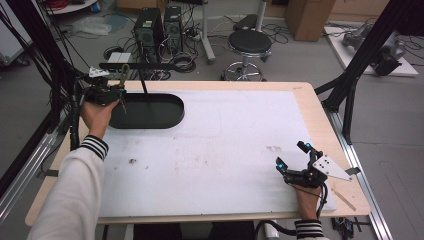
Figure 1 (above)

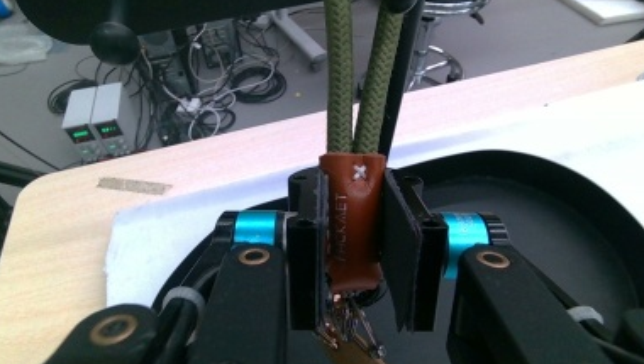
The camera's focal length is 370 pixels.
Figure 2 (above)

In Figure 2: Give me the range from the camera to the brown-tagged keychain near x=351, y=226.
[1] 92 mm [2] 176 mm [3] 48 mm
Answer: 1
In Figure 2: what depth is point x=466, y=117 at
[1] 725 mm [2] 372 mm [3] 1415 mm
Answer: 2
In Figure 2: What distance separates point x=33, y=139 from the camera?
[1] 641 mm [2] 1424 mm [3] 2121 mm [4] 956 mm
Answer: 2
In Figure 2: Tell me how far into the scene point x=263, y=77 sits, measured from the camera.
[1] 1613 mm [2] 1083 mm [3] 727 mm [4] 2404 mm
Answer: 1
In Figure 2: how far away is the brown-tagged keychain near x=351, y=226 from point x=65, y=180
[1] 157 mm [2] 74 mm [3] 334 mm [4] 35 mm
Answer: 3
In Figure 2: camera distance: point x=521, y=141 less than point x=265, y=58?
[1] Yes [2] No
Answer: 1
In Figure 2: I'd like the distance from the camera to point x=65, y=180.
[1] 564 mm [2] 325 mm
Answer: 2
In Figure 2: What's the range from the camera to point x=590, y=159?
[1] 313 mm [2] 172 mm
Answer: 1
